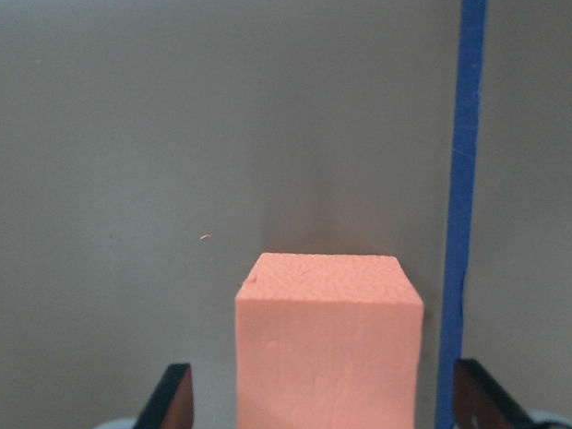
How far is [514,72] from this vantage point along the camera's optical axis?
173 mm

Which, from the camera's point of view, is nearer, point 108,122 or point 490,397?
point 490,397

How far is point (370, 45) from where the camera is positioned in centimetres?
17.6

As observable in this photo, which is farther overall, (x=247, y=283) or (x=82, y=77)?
(x=82, y=77)

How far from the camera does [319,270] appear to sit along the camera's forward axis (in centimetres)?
16.7

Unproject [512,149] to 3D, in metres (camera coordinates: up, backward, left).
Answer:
(0.027, -0.179, -0.096)

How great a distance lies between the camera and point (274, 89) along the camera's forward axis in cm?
18.3

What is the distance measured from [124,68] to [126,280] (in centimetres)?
9.6

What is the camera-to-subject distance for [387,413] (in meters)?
0.14

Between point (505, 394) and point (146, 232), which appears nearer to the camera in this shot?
point (505, 394)

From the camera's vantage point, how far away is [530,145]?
7.03 inches

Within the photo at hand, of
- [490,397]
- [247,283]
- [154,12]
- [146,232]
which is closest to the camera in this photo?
[490,397]

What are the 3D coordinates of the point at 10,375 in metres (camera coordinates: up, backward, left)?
(-0.080, -0.214, 0.138)

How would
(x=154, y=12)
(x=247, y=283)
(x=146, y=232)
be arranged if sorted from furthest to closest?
1. (x=146, y=232)
2. (x=154, y=12)
3. (x=247, y=283)

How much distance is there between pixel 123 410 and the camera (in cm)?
21.6

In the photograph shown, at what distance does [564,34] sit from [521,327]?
0.13m

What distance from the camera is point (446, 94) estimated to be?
177 mm

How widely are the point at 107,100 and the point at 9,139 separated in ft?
0.17

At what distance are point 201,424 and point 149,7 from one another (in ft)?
0.64

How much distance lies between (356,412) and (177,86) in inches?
5.78

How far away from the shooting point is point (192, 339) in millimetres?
207

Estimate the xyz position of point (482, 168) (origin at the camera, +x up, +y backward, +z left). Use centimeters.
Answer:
(2.0, -18.2, -8.4)

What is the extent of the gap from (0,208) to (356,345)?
0.573ft
